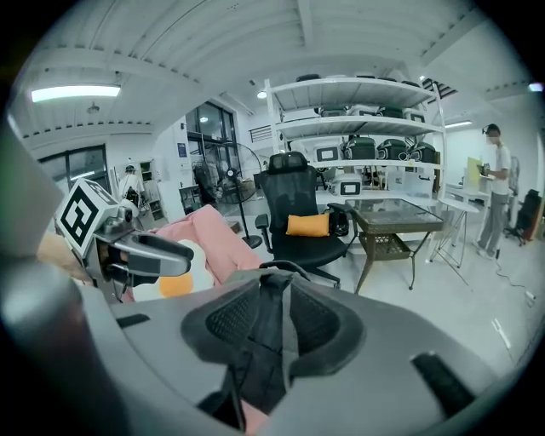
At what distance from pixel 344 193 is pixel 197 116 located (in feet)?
19.852

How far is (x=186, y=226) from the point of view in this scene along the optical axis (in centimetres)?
51.8

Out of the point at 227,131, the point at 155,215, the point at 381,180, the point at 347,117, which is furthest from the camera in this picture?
the point at 227,131

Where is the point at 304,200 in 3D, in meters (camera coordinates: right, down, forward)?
(0.267, -0.149, 1.158)

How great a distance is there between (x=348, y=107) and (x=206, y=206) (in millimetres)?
2130

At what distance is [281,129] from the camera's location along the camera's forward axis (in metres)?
1.147

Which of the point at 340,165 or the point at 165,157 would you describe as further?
the point at 165,157

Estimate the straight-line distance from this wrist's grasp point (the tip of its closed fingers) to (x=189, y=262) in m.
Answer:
0.118

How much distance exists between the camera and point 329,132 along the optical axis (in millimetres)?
1425

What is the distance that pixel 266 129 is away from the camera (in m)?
6.490

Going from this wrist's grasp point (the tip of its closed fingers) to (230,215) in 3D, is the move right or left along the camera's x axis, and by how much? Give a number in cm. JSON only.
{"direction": "left", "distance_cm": 97.0}

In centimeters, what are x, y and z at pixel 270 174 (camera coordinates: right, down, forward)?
(-4.5, -37.7, 112.7)

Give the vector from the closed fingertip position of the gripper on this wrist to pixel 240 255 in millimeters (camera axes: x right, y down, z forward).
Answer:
(-138, 107, 409)

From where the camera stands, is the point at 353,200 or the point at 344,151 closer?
the point at 353,200

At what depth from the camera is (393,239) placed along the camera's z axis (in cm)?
98.1

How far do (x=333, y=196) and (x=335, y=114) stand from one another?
0.927 m

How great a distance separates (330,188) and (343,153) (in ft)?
1.560

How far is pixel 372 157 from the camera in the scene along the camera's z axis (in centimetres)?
109.6

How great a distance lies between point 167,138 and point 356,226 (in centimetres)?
484.8

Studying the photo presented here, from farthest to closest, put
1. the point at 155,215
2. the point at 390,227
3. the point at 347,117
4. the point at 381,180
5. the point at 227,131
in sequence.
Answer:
the point at 227,131
the point at 381,180
the point at 155,215
the point at 347,117
the point at 390,227

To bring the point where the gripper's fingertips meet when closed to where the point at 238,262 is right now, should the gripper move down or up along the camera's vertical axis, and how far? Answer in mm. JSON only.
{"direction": "down", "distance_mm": 137}

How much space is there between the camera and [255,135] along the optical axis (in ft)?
22.343

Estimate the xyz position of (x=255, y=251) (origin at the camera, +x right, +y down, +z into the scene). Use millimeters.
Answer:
(-285, 512, 1839)

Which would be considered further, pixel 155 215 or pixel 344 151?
pixel 155 215

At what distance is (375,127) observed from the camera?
1.039 meters

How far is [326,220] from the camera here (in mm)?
1001

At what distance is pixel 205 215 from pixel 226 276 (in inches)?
11.78
